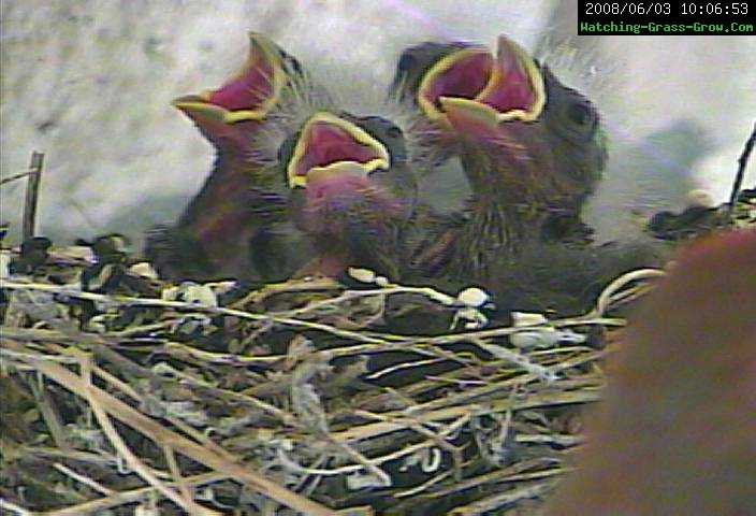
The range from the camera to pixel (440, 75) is 215 mm.
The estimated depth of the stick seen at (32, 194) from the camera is 230 mm.
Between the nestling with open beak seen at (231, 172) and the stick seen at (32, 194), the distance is 29 mm.
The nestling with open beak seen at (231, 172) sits 221 mm from the camera.
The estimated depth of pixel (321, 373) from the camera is 218 mm.
